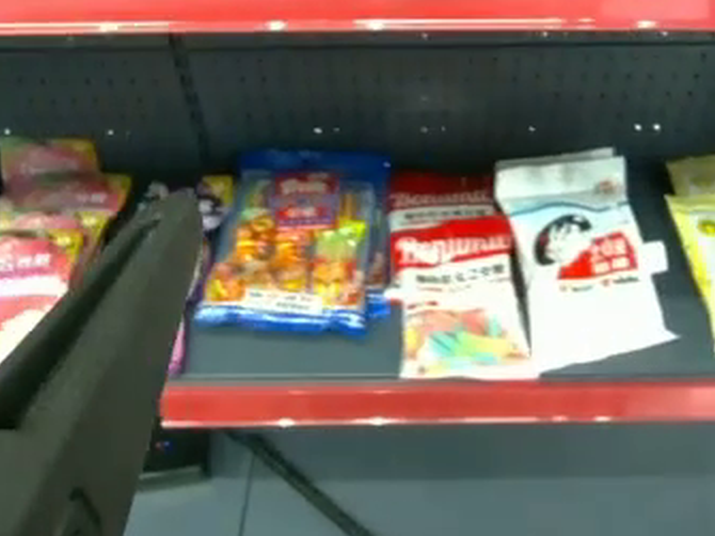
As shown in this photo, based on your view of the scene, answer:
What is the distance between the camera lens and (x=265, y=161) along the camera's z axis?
78.6 centimetres

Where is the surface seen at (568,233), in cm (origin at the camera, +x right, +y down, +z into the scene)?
(20.9, -3.3, 67.8)

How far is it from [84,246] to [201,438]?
15.22 inches

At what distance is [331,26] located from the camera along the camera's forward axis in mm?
350

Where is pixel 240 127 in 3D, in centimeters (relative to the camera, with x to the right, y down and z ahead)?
(-12.8, -15.5, 78.7)

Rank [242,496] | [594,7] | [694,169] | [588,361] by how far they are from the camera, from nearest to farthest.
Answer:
[594,7]
[588,361]
[694,169]
[242,496]

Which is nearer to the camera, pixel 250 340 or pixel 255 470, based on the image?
pixel 250 340

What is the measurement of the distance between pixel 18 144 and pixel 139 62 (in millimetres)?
197

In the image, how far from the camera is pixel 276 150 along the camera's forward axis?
80.1 cm

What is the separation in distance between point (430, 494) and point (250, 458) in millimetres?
256

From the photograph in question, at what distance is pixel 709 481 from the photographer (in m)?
0.95

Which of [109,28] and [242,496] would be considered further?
[242,496]

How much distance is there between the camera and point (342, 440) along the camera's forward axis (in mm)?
1025

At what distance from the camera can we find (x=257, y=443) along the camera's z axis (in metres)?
1.02

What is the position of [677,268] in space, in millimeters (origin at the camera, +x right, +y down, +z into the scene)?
(327, 1, 691)

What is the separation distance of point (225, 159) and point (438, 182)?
246mm

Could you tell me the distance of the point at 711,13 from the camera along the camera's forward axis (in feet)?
1.08

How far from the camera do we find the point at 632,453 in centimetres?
97.7

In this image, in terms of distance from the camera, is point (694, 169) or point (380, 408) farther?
point (694, 169)

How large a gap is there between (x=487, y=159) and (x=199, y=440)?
1.846ft

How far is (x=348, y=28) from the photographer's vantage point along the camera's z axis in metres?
0.35

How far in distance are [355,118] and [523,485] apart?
55.5 cm

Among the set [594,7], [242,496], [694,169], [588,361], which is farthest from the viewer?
[242,496]
